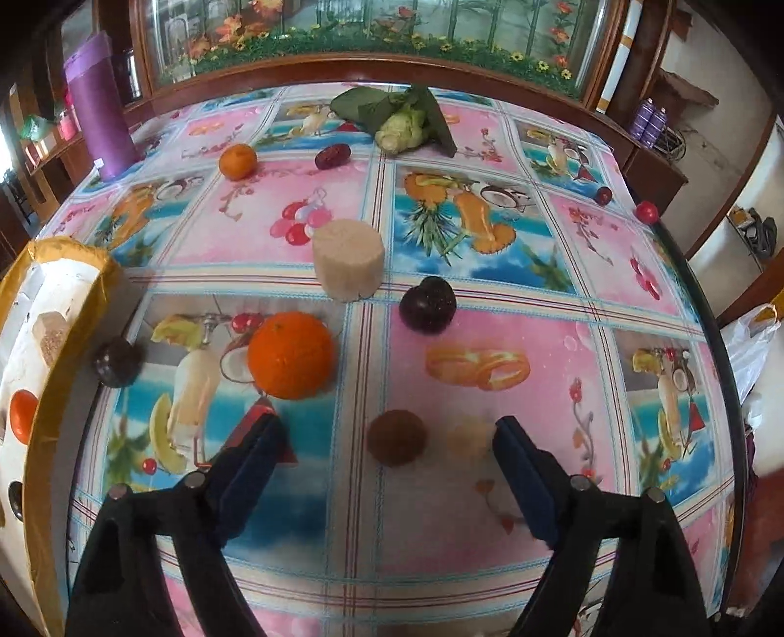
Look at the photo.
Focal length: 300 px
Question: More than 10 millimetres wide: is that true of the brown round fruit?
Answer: Yes

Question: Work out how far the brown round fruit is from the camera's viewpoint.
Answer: 119 millimetres

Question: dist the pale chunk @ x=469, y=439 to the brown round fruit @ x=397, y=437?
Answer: 31 millimetres

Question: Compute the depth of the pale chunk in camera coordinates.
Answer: 121 millimetres

